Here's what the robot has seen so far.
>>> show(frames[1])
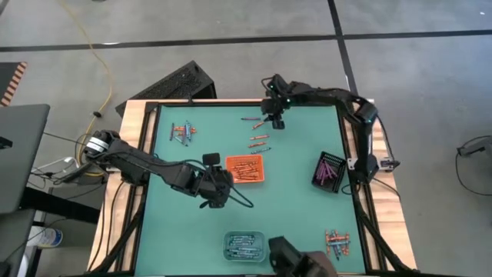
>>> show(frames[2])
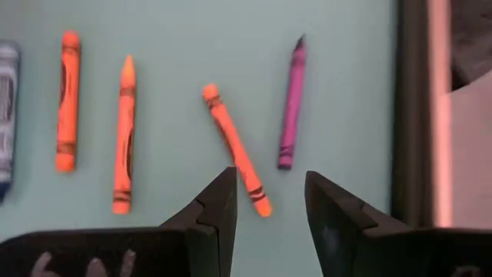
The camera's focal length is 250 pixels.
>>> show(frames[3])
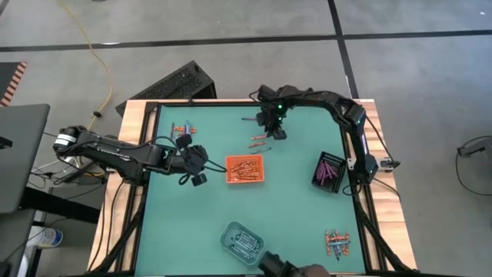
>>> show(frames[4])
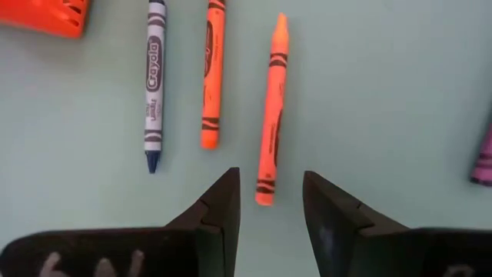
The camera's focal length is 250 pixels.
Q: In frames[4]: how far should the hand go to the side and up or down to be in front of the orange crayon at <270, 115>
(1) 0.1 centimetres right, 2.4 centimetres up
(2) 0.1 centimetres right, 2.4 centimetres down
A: 1
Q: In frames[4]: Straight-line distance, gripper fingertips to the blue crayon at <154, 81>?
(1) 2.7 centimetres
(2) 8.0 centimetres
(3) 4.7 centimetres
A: 2
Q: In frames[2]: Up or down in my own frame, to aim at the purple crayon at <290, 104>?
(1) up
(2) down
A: 1
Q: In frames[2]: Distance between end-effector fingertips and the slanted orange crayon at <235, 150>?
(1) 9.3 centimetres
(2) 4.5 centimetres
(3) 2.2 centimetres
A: 2
